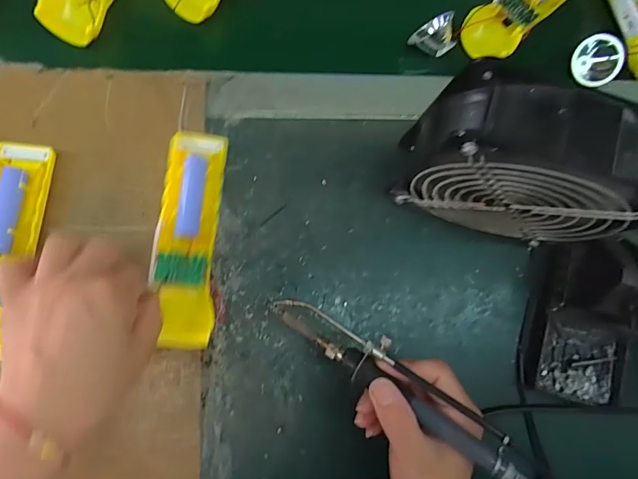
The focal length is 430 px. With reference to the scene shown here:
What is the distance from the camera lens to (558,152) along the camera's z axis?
0.787ft

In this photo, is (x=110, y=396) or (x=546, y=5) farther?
(x=546, y=5)

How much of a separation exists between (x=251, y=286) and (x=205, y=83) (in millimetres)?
178

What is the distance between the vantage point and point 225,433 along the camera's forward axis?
13.11 inches

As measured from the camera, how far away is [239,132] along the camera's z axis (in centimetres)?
36.4

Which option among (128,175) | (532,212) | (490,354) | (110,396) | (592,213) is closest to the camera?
(110,396)

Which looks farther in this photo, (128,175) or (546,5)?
(546,5)

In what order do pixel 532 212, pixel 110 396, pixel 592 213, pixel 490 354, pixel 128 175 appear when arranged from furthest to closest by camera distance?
pixel 490 354 → pixel 128 175 → pixel 532 212 → pixel 592 213 → pixel 110 396

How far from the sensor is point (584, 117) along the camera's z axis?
0.244m

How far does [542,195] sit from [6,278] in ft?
1.083

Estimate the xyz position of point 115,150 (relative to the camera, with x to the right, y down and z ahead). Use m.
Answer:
(-0.169, -0.074, 0.340)

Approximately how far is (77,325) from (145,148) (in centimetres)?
17.6

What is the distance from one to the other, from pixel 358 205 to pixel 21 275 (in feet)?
0.825

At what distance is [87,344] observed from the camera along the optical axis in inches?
8.52

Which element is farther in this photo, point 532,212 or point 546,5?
point 546,5

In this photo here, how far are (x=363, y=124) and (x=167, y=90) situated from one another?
17.1 cm

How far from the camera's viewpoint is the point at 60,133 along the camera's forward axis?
1.095 ft

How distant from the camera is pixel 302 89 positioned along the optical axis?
1.232ft

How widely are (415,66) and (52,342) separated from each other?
1.191ft

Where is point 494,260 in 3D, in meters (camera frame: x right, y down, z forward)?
(0.150, 0.017, 0.380)

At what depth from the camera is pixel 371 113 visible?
0.378m

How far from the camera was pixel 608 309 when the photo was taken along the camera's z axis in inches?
12.88

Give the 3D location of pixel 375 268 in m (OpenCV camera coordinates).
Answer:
(0.047, 0.024, 0.370)
